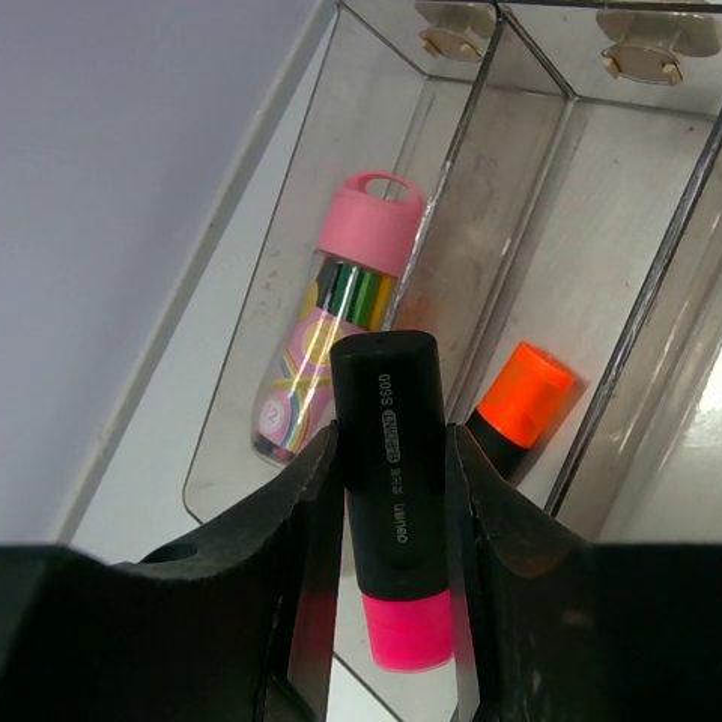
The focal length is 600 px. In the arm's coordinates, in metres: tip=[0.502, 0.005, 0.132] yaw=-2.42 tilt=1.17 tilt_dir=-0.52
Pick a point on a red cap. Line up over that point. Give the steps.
Red cap: pixel (527, 394)
Where the gripper would land: (560, 452)
Error right in the picture ≈ -0.005 m
Error up in the picture ≈ 0.020 m
Picture right, in the arm's axes = (cos(yaw), sin(yaw)) = (cos(-2.42), sin(-2.42)) = (-0.751, -0.661)
Picture up, in the arm's axes = (-sin(yaw), cos(yaw)) = (0.661, -0.751)
Move = error right · picture right + error up · picture up = -0.005 · (-0.751, -0.661) + 0.020 · (0.661, -0.751) = (0.017, -0.012) m
Goal = tip + move = (0.502, 0.005) + (0.017, -0.012) = (0.519, -0.007) m
Distance to move = √(0.017² + (-0.012)²) = 0.021 m
Lined up before the move (within 0.02 m)? 0.021 ≥ 0.02, so no
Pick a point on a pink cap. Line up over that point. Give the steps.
Pink cap: pixel (370, 229)
Where the gripper would land: (560, 452)
Error right in the picture ≈ -0.060 m
Error up in the picture ≈ 0.091 m
Picture right, in the arm's axes = (cos(yaw), sin(yaw)) = (cos(-2.42), sin(-2.42)) = (-0.751, -0.661)
Picture up, in the arm's axes = (-sin(yaw), cos(yaw)) = (0.661, -0.751)
Move = error right · picture right + error up · picture up = -0.060 · (-0.751, -0.661) + 0.091 · (0.661, -0.751) = (0.105, -0.029) m
Goal = tip + move = (0.502, 0.005) + (0.105, -0.029) = (0.607, -0.024) m
Distance to move = √(0.105² + (-0.029)²) = 0.109 m
Lined up before the move (within 0.02 m)? 0.109 ≥ 0.02, so no
